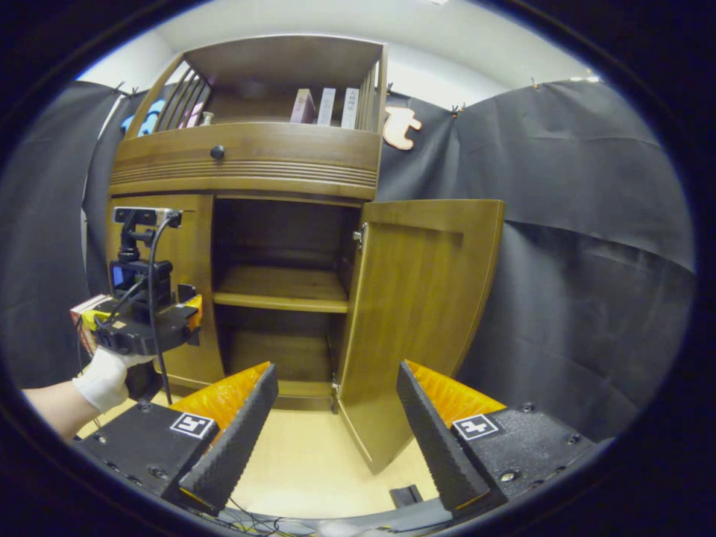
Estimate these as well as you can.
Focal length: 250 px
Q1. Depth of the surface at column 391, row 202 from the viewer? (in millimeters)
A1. 305

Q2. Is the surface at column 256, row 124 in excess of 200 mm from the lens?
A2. Yes.

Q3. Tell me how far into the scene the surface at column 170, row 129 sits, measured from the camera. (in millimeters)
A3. 389

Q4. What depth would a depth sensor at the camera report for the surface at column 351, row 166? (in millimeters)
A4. 368

